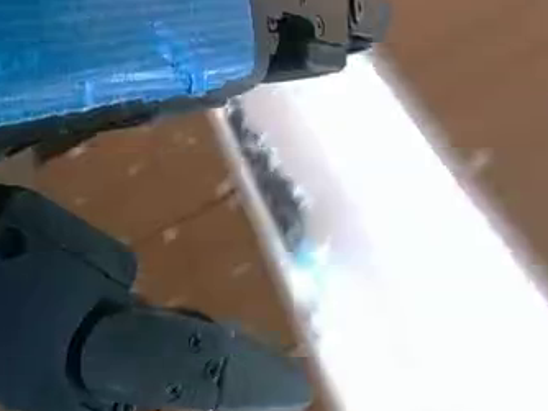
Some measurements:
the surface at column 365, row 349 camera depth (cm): 203
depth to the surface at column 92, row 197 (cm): 239
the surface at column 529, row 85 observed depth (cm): 206
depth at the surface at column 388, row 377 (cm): 197
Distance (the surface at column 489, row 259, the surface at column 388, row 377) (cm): 50
